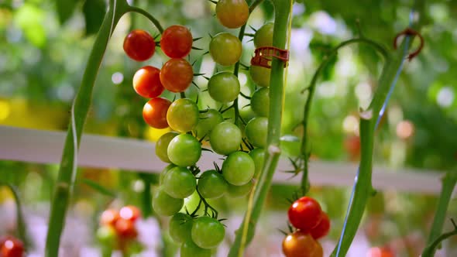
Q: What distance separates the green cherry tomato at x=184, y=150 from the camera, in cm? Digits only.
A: 50.0
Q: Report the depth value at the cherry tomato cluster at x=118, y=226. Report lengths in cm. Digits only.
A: 86.6
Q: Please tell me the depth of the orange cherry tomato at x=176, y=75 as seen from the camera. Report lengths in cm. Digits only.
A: 51.4
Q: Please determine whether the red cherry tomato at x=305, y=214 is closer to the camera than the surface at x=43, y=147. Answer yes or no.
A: Yes.
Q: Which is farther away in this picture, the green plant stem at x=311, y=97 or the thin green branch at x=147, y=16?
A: green plant stem
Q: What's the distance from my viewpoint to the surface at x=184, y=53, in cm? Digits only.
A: 52.6
